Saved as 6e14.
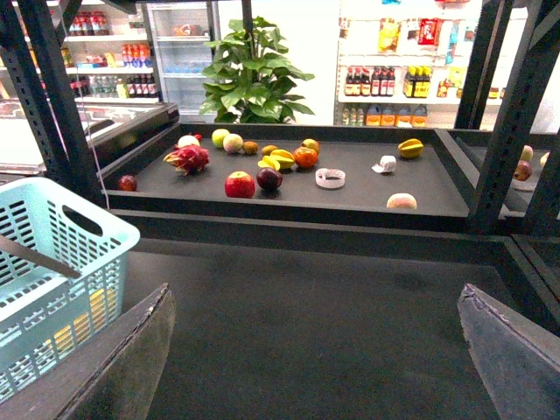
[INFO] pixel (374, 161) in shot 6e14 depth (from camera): 132.1 cm
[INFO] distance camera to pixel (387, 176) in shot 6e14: 119.7 cm
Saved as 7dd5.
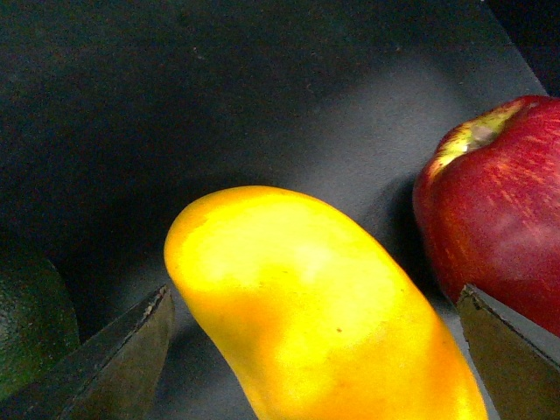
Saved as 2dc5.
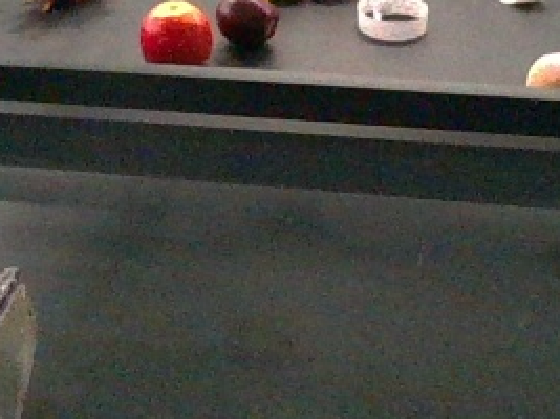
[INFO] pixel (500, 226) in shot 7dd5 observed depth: 10.3 cm
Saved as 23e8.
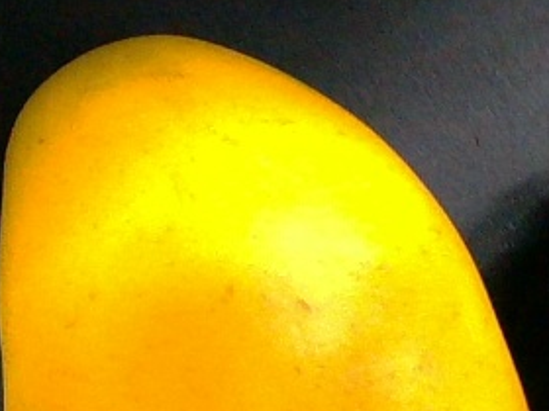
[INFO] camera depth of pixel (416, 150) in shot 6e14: 132.8 cm
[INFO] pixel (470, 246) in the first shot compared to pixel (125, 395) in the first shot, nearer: Pixel (125, 395) in the first shot
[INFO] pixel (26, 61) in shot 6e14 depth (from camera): 76.5 cm
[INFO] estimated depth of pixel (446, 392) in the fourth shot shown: 7.4 cm
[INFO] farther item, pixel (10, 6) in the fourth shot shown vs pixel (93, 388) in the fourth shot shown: Pixel (10, 6) in the fourth shot shown
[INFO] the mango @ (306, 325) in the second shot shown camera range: 9.1 cm
